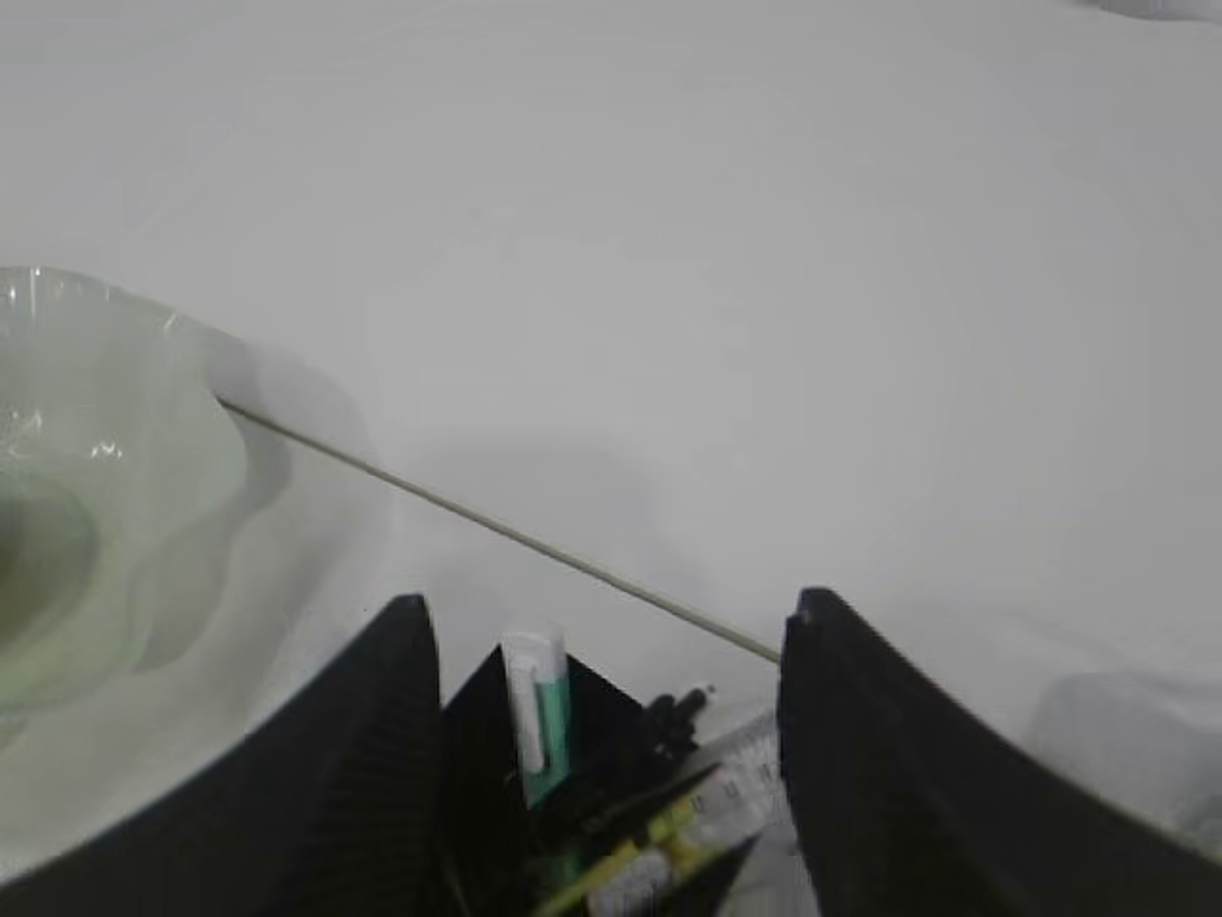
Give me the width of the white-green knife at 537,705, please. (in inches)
The true width of the white-green knife at 537,705 is 0.5in.
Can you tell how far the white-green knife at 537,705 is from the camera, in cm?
The white-green knife at 537,705 appears at a camera distance of 22.4cm.
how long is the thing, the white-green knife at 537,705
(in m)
At its longest, the white-green knife at 537,705 measures roughly 0.039m.
